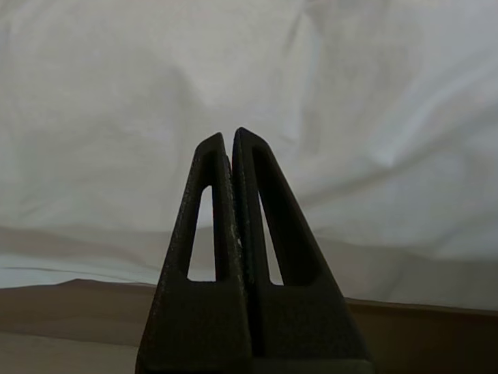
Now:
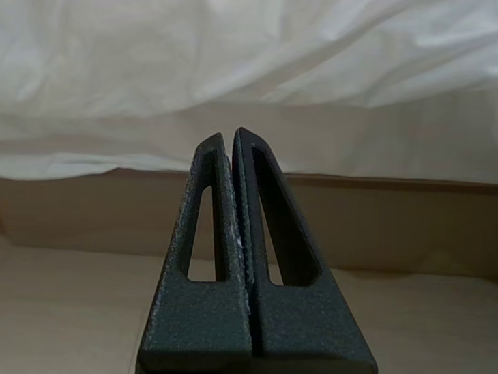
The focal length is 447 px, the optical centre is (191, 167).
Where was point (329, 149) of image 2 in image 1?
[362, 269]
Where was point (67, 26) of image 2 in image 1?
out of view
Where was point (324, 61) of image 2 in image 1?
[371, 190]
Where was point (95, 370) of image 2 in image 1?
out of view
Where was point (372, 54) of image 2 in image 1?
[452, 192]
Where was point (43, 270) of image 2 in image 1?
out of view
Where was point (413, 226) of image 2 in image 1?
[460, 341]
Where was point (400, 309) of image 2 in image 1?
out of view
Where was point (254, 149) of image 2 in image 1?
on the gripper
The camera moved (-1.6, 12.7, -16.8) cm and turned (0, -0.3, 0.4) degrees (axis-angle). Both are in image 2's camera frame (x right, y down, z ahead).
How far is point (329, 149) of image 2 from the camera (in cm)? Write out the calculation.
Match in image 1: (362, 269)
Lens distortion: small
Corrected for the turn = (362, 269) rotated by (0, 0.3, -0.4) degrees = (365, 268)
Disparity in y = 268 - 149 = 119 px
Pixels from centre = 268 - 167 = 101 px
Depth = (focal length * move down - pixels from centre * move ahead) / disparity = (447 * 12.7 - 101 * (-16.8)) / 119 = (5676.9 - (-1696.8)) / 119 = 7373.7 / 119 = 62.0 cm
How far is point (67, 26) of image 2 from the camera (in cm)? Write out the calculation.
Match in image 1: out of view, so can't triangulate
Depth: about 53.7 cm
